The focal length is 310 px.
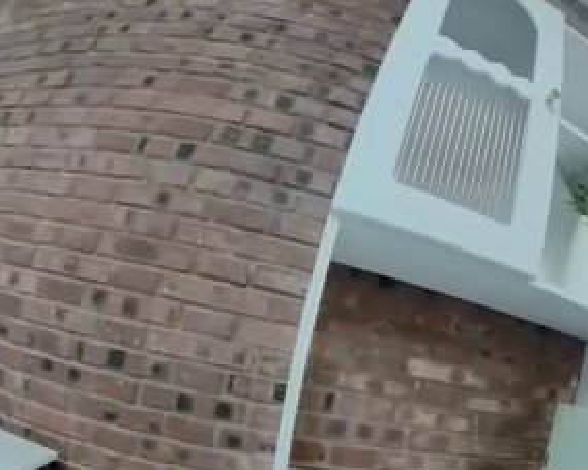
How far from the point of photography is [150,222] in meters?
0.779

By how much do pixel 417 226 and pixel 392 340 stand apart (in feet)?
1.240

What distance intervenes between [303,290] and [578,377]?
83.9 cm

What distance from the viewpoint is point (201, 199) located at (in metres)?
0.785

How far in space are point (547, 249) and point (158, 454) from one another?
3.386 ft

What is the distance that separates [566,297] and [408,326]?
0.369 metres

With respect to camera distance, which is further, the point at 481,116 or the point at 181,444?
the point at 181,444

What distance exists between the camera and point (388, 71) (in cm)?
45.7

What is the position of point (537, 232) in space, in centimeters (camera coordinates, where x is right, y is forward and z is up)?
(34.2, 37.4, 2.8)

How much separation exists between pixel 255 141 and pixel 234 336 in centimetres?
45.2

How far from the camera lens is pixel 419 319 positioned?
0.668 metres

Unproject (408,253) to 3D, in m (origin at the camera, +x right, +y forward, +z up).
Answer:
(0.166, 0.453, -0.022)

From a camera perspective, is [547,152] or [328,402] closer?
[547,152]

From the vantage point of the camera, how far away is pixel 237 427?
0.633 metres

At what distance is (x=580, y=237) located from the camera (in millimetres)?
458

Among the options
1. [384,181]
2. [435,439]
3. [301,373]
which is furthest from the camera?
[435,439]

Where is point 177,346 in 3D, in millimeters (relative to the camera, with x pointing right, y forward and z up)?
(-267, 694, -225)

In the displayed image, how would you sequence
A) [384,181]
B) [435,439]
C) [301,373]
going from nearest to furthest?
[301,373] → [384,181] → [435,439]

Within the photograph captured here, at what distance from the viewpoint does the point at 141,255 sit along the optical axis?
2.488 ft

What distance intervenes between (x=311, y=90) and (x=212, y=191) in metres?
0.354

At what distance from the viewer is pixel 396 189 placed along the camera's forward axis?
15.78 inches

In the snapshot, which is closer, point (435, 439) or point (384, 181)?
point (384, 181)

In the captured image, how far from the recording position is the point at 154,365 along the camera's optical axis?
2.251 feet
